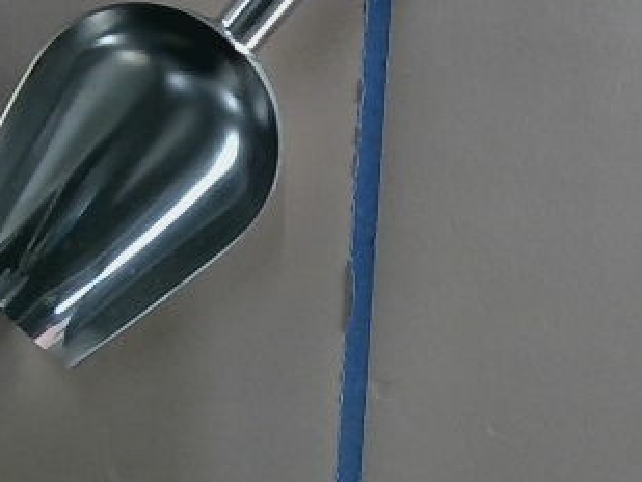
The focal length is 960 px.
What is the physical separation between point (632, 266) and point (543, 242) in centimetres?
3.8

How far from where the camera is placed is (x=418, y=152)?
38.2 centimetres

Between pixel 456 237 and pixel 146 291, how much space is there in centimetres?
12.3

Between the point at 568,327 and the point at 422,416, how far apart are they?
69 millimetres

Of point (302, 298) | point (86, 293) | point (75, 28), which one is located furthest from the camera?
point (302, 298)

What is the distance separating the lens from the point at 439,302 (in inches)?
15.35

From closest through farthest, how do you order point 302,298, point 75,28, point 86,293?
point 75,28 < point 86,293 < point 302,298

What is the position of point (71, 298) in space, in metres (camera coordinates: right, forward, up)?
(-0.093, 0.367, -0.021)

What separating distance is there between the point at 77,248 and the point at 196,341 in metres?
0.064

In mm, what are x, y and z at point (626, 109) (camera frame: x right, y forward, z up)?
(123, 379, 53)

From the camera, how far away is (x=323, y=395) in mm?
395

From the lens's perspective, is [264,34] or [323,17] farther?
[323,17]

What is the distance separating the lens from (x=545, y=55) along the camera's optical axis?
0.377 meters

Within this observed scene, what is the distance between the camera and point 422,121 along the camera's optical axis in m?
0.381

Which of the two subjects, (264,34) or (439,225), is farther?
(439,225)

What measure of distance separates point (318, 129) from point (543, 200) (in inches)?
3.72

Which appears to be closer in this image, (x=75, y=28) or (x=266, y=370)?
(x=75, y=28)

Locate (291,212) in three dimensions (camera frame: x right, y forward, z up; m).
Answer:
(-0.012, 0.386, 0.011)

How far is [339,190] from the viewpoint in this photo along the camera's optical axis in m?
0.385

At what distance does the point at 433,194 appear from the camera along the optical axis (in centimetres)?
38.4

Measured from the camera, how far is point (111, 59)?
34.1cm

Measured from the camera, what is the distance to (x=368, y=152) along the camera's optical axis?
38.3 centimetres

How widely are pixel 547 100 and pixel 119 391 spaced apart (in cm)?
20.8
